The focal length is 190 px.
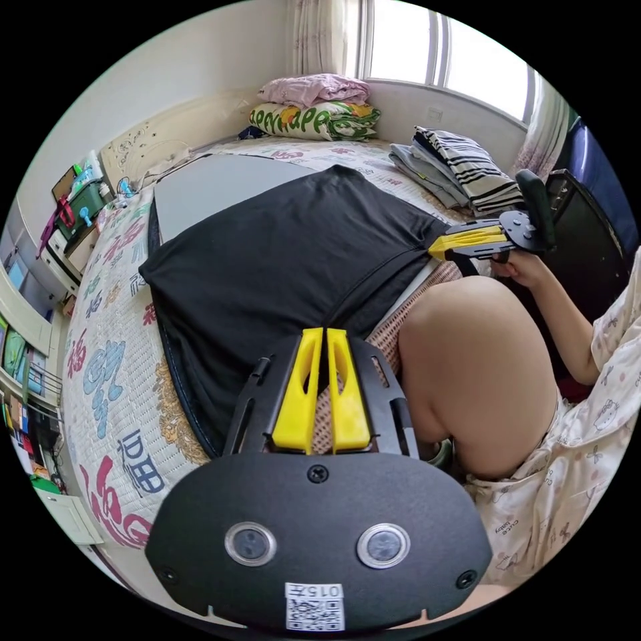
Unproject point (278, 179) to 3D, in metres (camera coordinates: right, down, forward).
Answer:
(-0.138, -0.462, 0.470)

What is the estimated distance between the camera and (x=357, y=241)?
1.019 ft

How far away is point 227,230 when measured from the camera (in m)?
0.319

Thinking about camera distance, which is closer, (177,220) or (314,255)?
(314,255)

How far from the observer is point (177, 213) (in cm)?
41.6

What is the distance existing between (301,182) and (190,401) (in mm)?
556

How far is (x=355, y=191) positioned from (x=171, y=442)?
2.018 ft

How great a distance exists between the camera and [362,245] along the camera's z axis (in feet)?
1.002

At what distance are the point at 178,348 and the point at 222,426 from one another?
0.132 m

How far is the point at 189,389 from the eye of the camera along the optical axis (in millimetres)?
199

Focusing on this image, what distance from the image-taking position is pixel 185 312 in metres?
0.240

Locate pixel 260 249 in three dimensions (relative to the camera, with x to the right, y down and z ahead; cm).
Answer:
(-10.8, -13.5, 30.1)

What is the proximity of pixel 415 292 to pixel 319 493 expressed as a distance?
284 mm

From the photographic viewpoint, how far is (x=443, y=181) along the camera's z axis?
456mm

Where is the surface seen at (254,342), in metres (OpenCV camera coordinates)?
(-0.086, 0.019, 0.227)

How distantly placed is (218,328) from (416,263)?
32.9cm

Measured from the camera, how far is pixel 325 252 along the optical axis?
0.972ft

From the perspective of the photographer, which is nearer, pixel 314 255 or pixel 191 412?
pixel 191 412

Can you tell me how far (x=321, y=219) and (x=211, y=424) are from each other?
392 millimetres

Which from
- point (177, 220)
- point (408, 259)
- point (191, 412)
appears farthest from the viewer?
point (177, 220)

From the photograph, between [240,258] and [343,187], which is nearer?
[240,258]

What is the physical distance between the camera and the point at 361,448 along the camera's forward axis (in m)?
0.060

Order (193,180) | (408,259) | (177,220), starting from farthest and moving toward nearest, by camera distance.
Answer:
(193,180) → (177,220) → (408,259)
